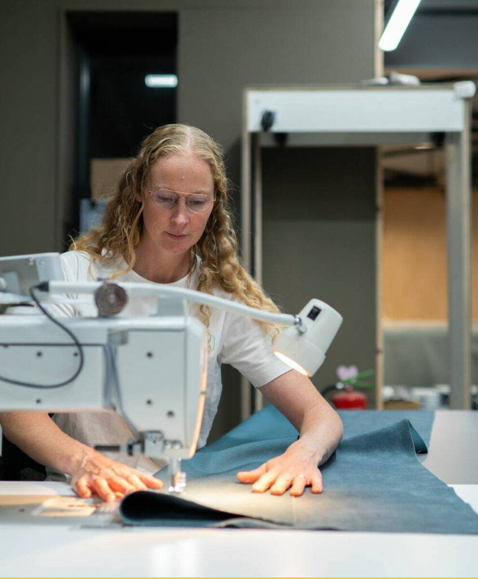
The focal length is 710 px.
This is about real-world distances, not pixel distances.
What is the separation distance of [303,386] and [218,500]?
588mm

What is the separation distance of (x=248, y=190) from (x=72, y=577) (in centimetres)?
260

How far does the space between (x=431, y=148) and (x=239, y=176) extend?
3.62ft

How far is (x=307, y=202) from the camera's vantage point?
374cm

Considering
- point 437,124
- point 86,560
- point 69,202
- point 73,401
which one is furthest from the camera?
point 69,202

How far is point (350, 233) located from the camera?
146 inches

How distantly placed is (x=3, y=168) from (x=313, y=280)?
1750 millimetres

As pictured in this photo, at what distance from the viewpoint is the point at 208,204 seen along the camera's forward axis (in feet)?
5.32

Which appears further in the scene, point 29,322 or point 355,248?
point 355,248

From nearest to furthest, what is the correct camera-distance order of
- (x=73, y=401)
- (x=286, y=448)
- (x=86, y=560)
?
(x=86, y=560) < (x=73, y=401) < (x=286, y=448)

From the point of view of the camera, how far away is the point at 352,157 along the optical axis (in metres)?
3.73

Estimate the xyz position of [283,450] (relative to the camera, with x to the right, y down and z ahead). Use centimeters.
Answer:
(10, 35, 152)

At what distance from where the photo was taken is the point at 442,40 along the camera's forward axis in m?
3.85

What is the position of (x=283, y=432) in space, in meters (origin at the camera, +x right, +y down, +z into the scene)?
(0.11, 0.35, 1.73)

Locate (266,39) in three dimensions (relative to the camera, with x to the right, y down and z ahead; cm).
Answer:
(15, -132, 373)

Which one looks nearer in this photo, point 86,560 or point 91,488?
point 86,560

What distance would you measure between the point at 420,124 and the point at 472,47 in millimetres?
931

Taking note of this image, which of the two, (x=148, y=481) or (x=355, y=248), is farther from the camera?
(x=355, y=248)

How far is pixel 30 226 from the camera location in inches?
147

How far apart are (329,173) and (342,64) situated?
0.58 meters

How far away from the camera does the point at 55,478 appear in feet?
4.70

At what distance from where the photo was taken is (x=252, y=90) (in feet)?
10.7

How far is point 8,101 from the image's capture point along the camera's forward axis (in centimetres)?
375
